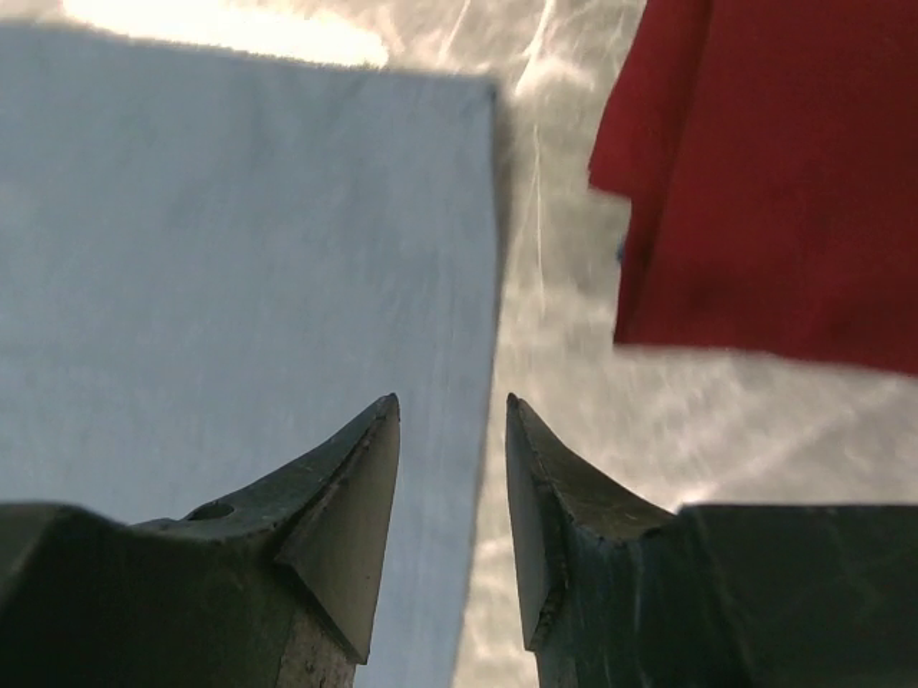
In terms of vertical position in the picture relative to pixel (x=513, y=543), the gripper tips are further up.
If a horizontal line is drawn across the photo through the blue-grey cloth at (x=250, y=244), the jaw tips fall below it.
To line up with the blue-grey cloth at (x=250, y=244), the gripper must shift left.
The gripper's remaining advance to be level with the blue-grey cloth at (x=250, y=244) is 76 mm.
